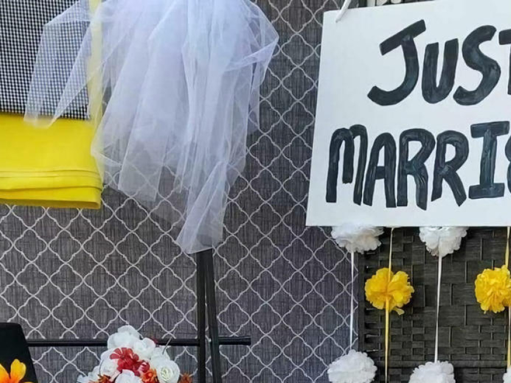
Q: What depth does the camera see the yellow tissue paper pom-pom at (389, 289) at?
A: The estimated depth of the yellow tissue paper pom-pom at (389, 289) from the camera is 1.59 m.
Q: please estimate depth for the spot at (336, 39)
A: The spot at (336, 39) appears at a camera distance of 1.64 m.
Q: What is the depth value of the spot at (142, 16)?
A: Relative to the camera, the spot at (142, 16) sits at a depth of 1.45 m.
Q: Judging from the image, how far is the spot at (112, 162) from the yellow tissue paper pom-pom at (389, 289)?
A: The distance separating the spot at (112, 162) and the yellow tissue paper pom-pom at (389, 289) is roughly 0.56 m.
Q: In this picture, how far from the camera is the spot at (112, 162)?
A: By my estimate, the spot at (112, 162) is 1.45 m from the camera.
